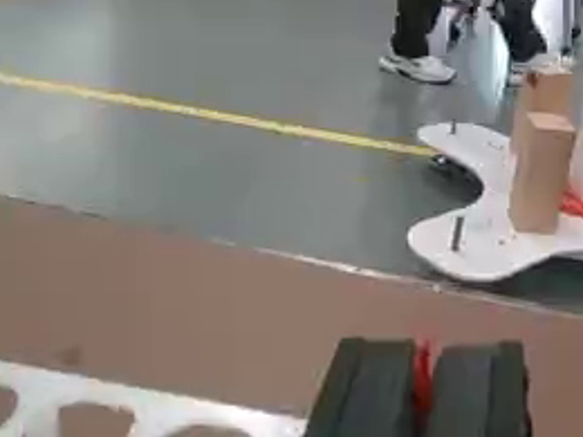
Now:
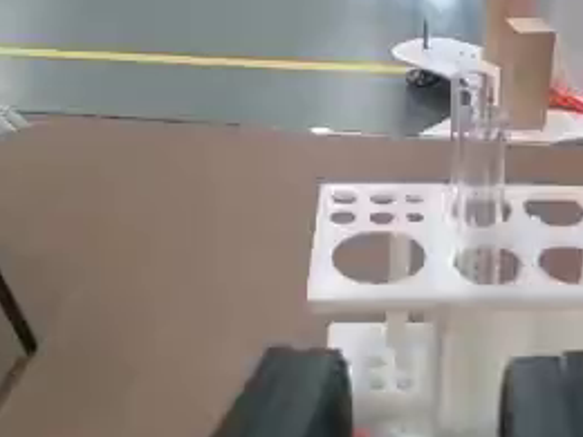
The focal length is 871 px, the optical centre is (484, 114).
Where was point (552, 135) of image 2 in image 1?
[560, 242]
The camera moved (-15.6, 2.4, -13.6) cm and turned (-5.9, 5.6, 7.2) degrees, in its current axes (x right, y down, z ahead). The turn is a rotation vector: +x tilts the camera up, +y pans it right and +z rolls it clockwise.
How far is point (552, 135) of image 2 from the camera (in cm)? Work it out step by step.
In image 1: (560, 242)
Lens distortion: small
With the camera's turn undone = (560, 242) rotated by (5.9, -5.6, -7.2) degrees = (484, 146)
Shift in x = 484 - 552 = -68 px
Pixels from centre = 484 - 484 = 0 px
Depth = (focal length * move right - pixels from centre * move ahead) / shift = (871 * (-15.6) - 0 * (-13.6)) / (-68) = (-13587.6 - 0) / (-68) = -13587.6 / (-68) = 199.8 cm
